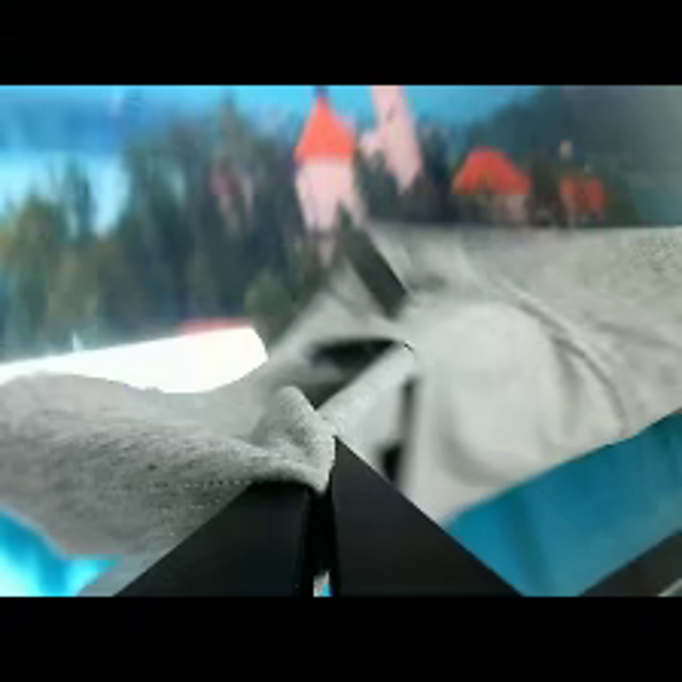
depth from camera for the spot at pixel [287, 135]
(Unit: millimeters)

647 mm

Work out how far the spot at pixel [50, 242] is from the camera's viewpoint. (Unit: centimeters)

50.2 cm

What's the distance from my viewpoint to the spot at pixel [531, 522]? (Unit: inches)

26.7 in

